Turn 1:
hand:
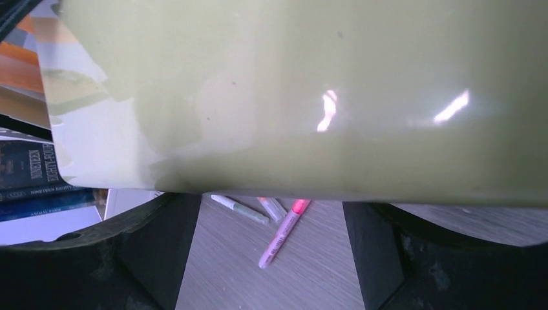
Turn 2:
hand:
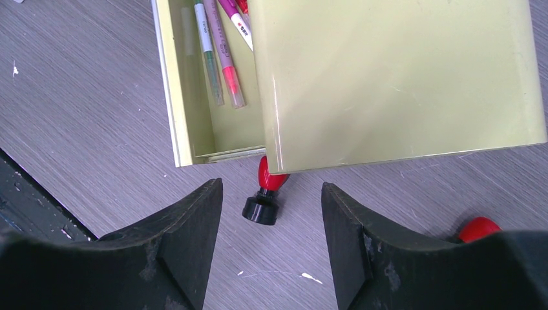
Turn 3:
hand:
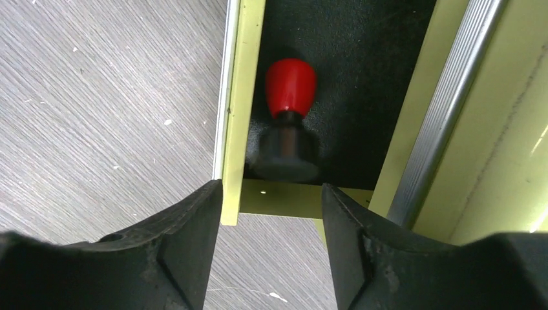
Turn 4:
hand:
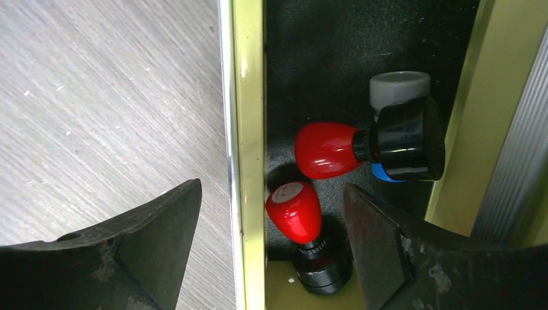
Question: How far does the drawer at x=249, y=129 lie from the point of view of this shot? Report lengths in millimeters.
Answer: 132 millimetres

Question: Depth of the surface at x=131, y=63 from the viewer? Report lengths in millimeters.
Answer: 186 millimetres

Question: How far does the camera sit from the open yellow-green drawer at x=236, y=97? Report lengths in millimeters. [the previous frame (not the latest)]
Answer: 155 millimetres

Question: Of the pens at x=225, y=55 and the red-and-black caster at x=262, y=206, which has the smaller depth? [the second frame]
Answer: The pens

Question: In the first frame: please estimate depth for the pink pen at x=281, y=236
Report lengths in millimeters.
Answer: 279 millimetres

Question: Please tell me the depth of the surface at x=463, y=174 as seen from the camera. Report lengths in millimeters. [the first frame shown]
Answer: 70 millimetres

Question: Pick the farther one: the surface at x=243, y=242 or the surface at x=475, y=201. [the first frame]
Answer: The surface at x=243, y=242

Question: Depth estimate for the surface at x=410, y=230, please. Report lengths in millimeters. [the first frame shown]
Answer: 82 millimetres

